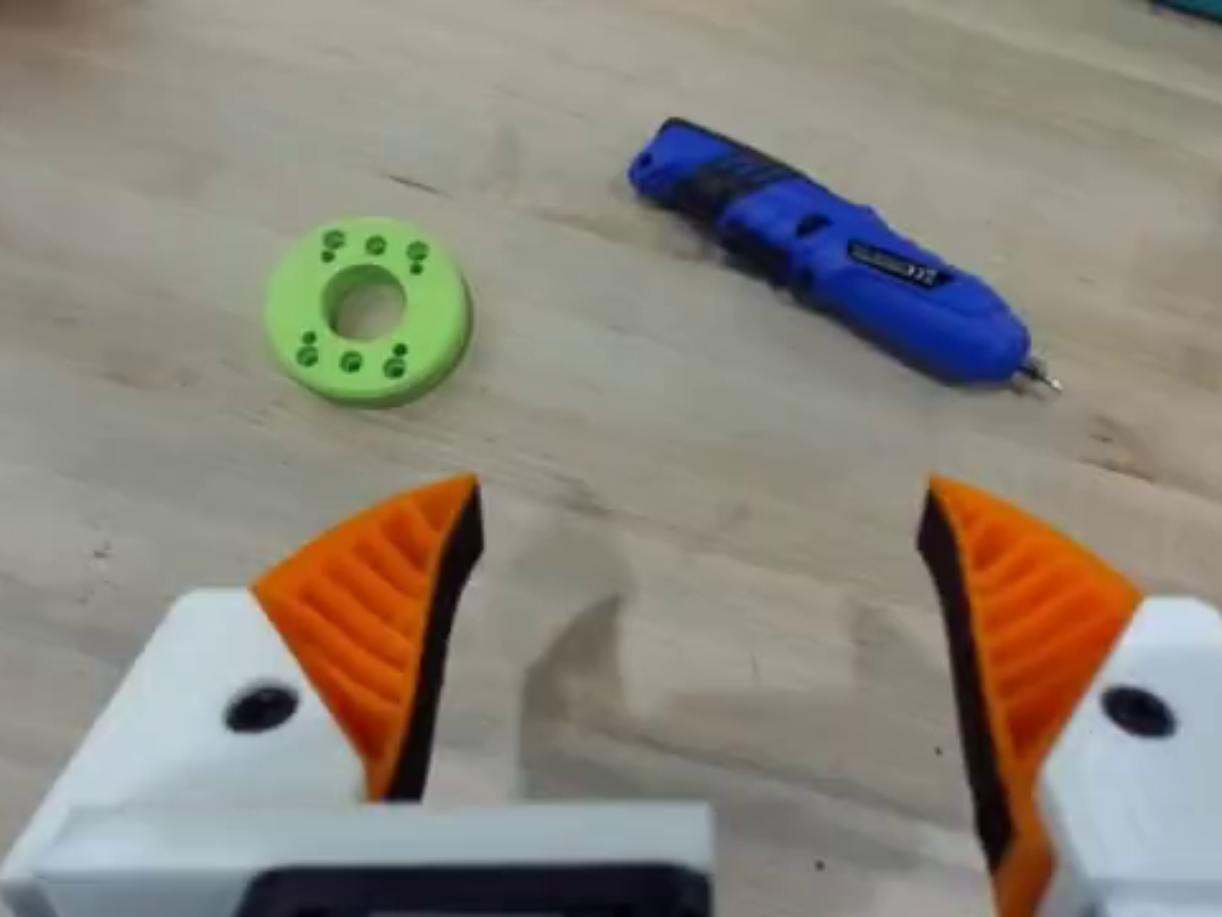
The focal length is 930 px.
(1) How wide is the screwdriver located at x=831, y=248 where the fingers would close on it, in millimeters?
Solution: 54 mm.
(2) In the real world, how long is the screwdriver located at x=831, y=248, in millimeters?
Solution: 233 mm.
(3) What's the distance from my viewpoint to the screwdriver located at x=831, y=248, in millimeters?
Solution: 435 mm.
